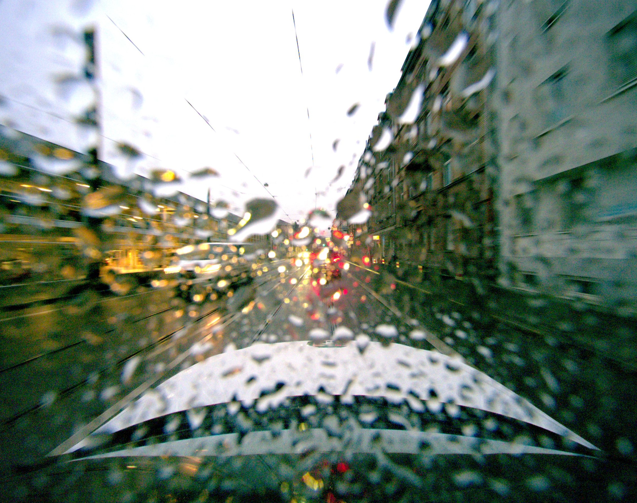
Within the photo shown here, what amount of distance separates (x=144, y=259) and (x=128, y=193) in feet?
16.8

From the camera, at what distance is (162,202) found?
19480 millimetres

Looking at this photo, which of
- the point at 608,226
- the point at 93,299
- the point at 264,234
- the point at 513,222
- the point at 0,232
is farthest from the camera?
the point at 264,234

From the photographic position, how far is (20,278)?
11380 millimetres

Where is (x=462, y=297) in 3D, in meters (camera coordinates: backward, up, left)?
(-7.53, -1.46, -4.40)

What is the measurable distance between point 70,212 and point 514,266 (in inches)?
865

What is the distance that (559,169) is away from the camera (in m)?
6.31

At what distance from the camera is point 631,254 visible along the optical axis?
210 inches

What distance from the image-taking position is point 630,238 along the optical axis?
17.5ft

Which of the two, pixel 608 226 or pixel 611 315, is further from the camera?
pixel 608 226

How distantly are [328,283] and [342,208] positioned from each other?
76.4 ft

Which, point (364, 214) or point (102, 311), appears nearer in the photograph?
point (102, 311)

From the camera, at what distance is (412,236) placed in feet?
62.5

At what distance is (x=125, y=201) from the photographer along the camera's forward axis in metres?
19.4

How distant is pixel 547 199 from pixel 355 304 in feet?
22.0

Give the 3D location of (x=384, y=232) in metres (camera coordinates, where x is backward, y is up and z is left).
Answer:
(-25.99, 1.91, -6.75)

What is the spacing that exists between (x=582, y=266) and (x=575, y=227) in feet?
3.63

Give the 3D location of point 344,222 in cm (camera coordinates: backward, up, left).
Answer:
(-3522, 400, -313)

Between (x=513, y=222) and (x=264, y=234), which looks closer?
(x=513, y=222)

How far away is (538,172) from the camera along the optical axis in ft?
22.7

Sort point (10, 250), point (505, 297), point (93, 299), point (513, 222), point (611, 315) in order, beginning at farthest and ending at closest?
point (10, 250), point (93, 299), point (513, 222), point (505, 297), point (611, 315)

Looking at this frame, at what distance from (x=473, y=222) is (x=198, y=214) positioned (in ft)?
80.4

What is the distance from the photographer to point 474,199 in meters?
10.9
